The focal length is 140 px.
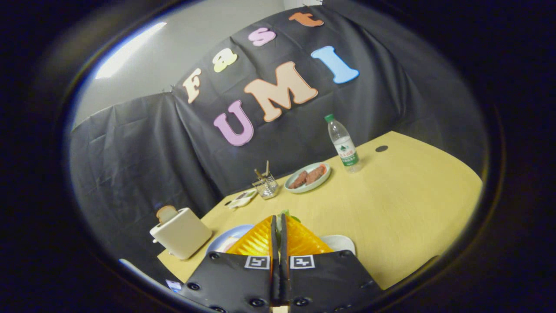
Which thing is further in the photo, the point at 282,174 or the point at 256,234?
the point at 282,174

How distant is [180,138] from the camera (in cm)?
98.2

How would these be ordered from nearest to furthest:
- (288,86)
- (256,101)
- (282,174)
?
(288,86) < (256,101) < (282,174)

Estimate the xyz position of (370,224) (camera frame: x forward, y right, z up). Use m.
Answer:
(0.220, 0.180, -0.144)

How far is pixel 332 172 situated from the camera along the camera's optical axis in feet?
1.780

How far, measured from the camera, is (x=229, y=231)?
1.315ft

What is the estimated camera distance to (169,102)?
963 millimetres

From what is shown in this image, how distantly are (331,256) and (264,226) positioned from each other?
69 millimetres

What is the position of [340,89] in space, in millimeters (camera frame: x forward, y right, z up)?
(621, 315, 441)

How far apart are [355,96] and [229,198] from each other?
1087 millimetres

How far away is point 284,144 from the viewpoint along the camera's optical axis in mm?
850

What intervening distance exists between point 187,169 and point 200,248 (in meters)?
0.795

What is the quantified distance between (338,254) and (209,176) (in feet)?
3.986

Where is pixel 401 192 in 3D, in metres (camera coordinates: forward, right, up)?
(0.237, 0.282, -0.081)

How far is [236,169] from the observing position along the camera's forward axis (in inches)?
40.65

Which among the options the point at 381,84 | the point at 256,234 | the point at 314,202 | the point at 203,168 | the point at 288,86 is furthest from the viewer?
the point at 203,168

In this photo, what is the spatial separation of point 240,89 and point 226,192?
0.911 meters

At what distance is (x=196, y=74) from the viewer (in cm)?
85.5

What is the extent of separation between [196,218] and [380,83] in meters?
1.110

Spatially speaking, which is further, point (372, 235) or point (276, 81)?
point (276, 81)

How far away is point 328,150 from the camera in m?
0.775

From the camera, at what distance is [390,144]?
1.534 ft

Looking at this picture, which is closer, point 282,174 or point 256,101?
point 256,101
